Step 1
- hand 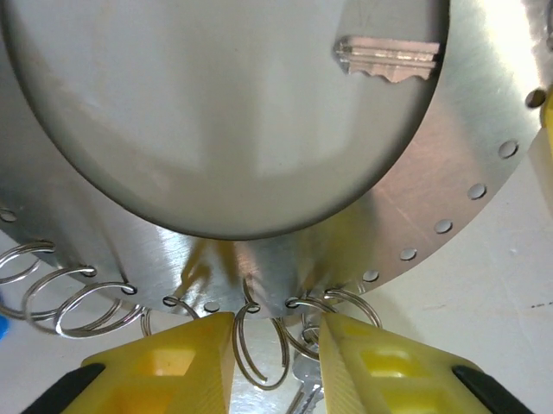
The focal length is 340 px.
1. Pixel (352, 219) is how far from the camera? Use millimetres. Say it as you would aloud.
Eighty-seven millimetres.
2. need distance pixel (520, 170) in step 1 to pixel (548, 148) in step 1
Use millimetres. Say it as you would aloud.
Eight millimetres.
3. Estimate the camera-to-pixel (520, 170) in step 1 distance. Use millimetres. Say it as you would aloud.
Eighty-five millimetres.
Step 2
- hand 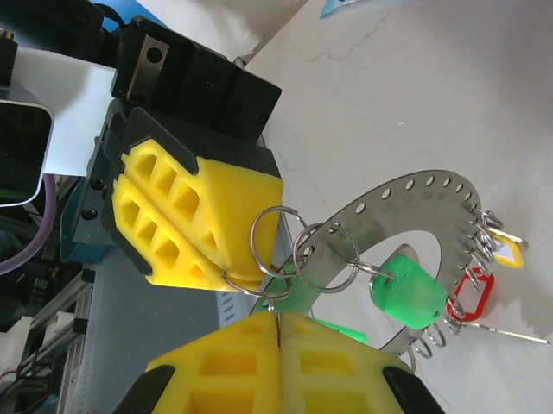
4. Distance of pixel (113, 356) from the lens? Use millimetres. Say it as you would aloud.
Five hundred fifty-seven millimetres.
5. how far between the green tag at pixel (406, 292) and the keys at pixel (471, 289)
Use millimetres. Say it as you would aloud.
One hundred fifty-one millimetres.
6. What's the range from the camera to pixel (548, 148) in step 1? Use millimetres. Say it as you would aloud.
Eighty-three millimetres.
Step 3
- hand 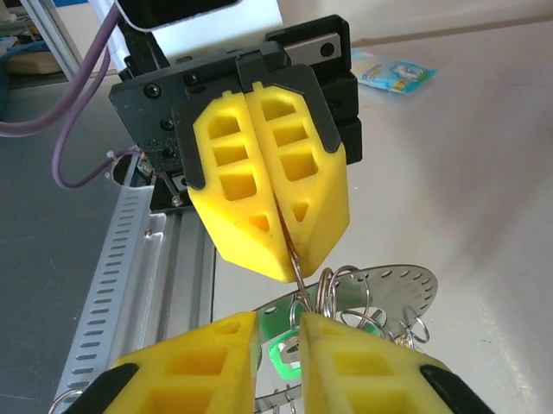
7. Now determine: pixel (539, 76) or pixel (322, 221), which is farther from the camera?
Pixel (539, 76).
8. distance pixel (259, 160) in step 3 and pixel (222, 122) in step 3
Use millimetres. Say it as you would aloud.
Twenty-three millimetres.
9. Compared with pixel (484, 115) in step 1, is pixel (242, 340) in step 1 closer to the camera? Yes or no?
No.
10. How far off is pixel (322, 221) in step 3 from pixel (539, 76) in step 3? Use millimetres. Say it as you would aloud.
Five hundred ninety-eight millimetres.
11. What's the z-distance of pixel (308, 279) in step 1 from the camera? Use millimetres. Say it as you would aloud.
Ninety-five millimetres.
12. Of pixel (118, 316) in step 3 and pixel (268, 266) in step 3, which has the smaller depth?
Pixel (268, 266) in step 3.
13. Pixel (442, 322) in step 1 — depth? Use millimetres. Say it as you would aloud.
One hundred eight millimetres.
